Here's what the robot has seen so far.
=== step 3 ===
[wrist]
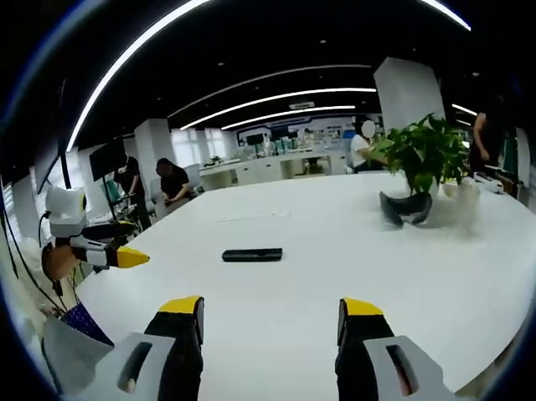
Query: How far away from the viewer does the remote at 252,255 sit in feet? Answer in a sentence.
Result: Seen from the camera, the remote at 252,255 lies at a depth of 1.3 feet.
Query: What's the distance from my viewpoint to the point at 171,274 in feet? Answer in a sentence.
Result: The range from the camera to the point at 171,274 is 1.3 feet.
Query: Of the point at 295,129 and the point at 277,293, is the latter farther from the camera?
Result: No.
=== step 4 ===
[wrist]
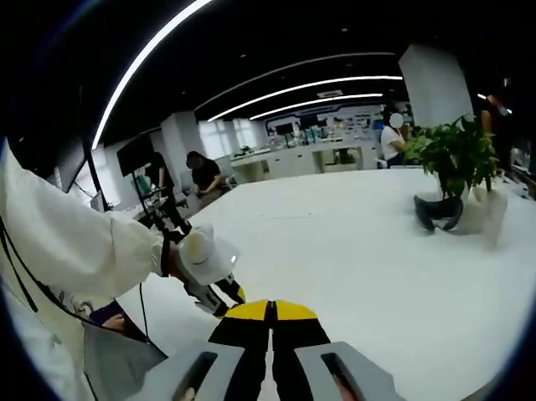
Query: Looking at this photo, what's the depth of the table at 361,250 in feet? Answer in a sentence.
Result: The table at 361,250 sits 1.3 feet from the camera.
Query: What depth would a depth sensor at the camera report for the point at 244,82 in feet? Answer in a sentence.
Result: In this image, the depth of the point at 244,82 is roughly 9.5 feet.
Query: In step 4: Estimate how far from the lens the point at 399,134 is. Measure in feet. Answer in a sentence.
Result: Relative to the camera, the point at 399,134 sits at a depth of 4.2 feet.
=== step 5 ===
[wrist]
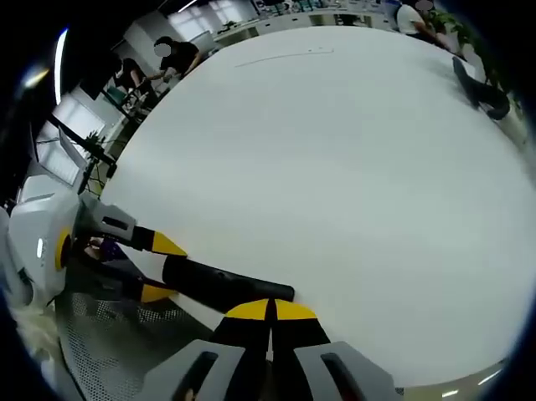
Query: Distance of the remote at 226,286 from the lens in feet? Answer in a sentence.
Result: From the lens, the remote at 226,286 is about 0.5 feet away.
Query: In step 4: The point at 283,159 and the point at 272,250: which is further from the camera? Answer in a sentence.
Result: Between the point at 283,159 and the point at 272,250, the greater distance from the camera belongs to the point at 283,159.
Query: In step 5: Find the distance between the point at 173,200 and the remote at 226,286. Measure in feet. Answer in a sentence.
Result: distance from the point at 173,200 to the remote at 226,286 is roughly 0.5 feet
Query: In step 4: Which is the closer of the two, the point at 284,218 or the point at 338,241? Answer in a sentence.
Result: Between the point at 284,218 and the point at 338,241, the lens is nearest to the point at 338,241.
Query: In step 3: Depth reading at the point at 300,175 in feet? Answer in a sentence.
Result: The point at 300,175 has a depth from the camera of 11.1 feet.
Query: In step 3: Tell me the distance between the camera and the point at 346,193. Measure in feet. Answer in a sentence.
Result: From where the picture was taken, the point at 346,193 is about 2.4 feet away.
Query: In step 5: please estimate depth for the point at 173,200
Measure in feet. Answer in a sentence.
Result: In camera coordinates, the point at 173,200 has a depth of 0.7 feet.
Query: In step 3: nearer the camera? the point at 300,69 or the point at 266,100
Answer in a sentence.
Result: Of the point at 300,69 and the point at 266,100, the one in front from the camera's view is the point at 300,69.
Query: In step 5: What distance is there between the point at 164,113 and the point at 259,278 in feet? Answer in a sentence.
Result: The segment joining the point at 164,113 and the point at 259,278 has a length of 1.9 feet.
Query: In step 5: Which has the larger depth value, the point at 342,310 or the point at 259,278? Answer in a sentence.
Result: Of the point at 342,310 and the point at 259,278, the more remote from the camera is the point at 259,278.
